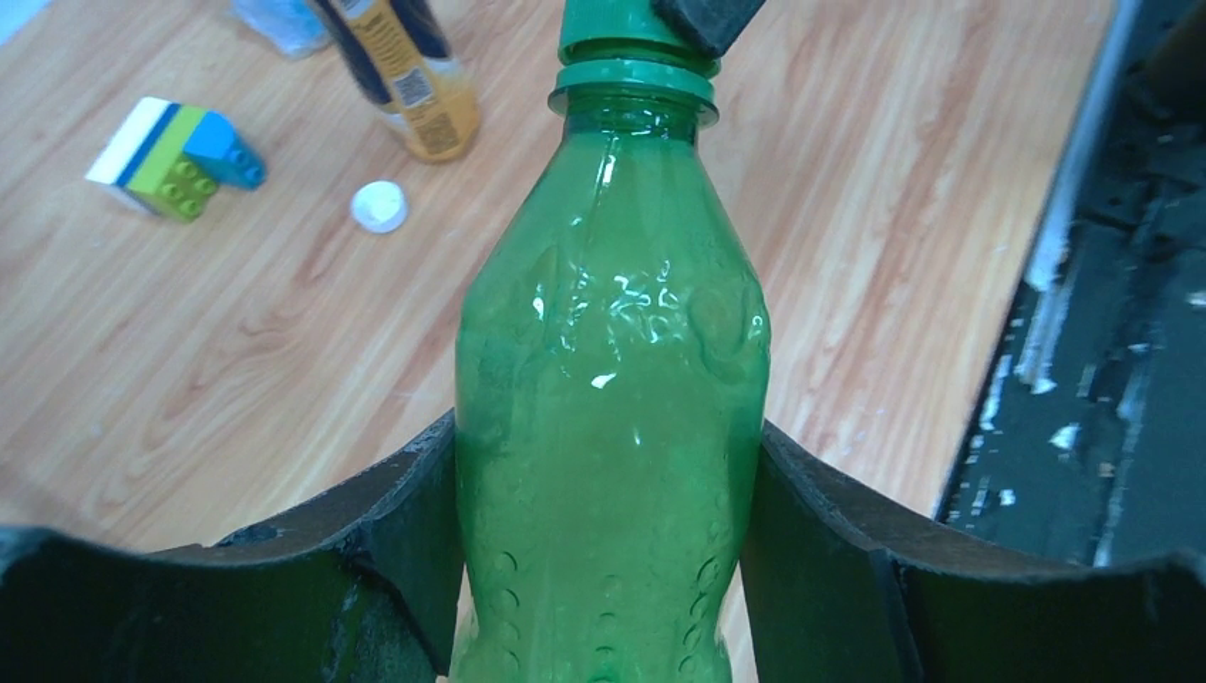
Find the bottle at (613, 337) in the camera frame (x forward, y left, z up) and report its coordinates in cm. 9.7, 0.0, 0.1
